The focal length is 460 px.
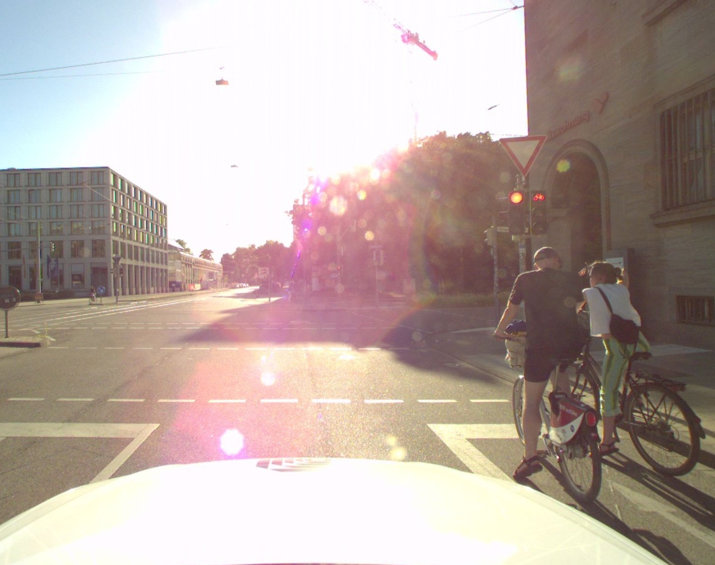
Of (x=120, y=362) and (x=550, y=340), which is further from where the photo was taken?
(x=120, y=362)

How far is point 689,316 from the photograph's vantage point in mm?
9965

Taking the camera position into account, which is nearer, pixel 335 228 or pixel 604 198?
pixel 604 198

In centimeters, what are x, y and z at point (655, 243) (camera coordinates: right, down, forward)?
(597, -78, 1061)

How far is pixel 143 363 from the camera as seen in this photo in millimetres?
8537

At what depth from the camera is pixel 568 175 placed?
47.0 feet

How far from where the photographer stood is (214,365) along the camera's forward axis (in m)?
8.66

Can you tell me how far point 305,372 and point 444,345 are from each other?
15.9 ft

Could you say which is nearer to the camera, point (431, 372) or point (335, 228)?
point (431, 372)

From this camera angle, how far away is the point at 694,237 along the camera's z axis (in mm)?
9662

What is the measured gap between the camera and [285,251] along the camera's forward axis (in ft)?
254

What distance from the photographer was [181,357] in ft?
30.7

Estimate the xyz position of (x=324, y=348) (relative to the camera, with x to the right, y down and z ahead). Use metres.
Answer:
(-0.89, 1.58, 11.32)

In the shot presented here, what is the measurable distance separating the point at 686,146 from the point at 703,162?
1.47 feet

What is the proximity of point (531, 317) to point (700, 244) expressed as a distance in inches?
293

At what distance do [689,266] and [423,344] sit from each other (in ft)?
17.8

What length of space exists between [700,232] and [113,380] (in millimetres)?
10736

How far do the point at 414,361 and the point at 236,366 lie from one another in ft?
11.7

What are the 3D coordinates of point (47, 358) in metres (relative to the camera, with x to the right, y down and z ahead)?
(-6.57, 1.59, 8.92)

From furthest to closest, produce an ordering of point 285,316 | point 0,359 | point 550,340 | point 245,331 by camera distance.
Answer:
point 285,316 > point 245,331 > point 0,359 > point 550,340

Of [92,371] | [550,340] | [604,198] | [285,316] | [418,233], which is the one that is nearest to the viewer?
[550,340]

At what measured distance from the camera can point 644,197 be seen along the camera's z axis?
10.8 m

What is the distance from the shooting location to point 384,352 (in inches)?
428
